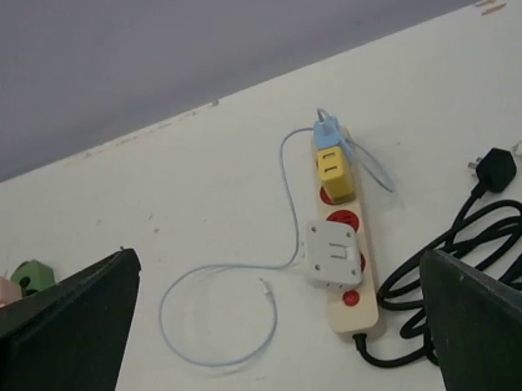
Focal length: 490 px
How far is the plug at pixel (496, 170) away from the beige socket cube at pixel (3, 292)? ~56.0 centimeters.
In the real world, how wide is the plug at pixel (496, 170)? ~4.0 centimeters.
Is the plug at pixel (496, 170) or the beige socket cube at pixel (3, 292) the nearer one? The plug.
